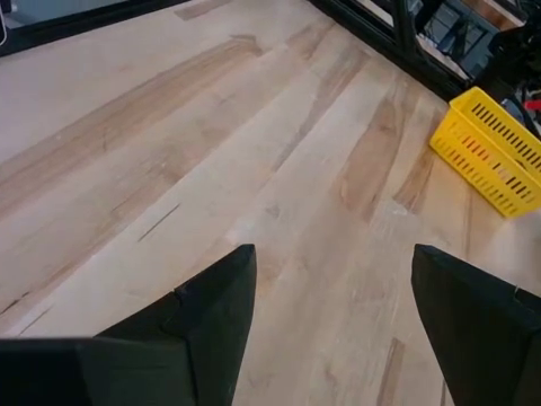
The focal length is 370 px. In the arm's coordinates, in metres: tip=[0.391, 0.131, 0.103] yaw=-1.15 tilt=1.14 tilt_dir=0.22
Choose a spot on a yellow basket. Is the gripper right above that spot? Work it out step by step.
Yellow basket: at (485, 144)
Where the gripper would land: (239, 376)
Error right in the image ≈ 0.222 m
Error up in the image ≈ 0.245 m
Image right, in the arm's axes = (cos(yaw), sin(yaw)) = (cos(-1.15), sin(-1.15)) = (0.408, -0.913)
Image up, in the arm's axes = (-sin(yaw), cos(yaw)) = (0.913, 0.408)
Move = error right * image right + error up * image up = 0.222 * (0.408, -0.913) + 0.245 * (0.913, 0.408) = (0.314, -0.103) m
Goal = tip + move = (0.391, 0.131) + (0.314, -0.103) = (0.705, 0.028) m
Distance to move = sqrt(0.314^2 + (-0.103)^2) = 0.330 m
Lined up (within 0.02 m)? 0.330 >= 0.02, so no
